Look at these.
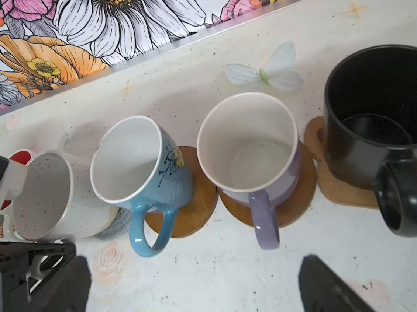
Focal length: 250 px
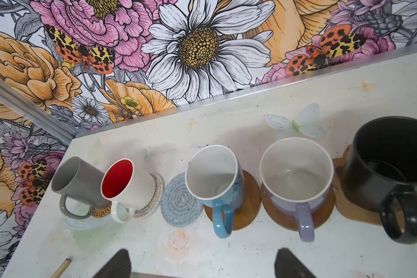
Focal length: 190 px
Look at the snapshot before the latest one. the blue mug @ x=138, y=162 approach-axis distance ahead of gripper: 0.182m
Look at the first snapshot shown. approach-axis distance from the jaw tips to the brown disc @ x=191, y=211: 0.161m
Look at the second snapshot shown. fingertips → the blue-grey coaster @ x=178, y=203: 0.313m
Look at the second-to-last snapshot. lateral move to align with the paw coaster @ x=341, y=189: right by 0.149m
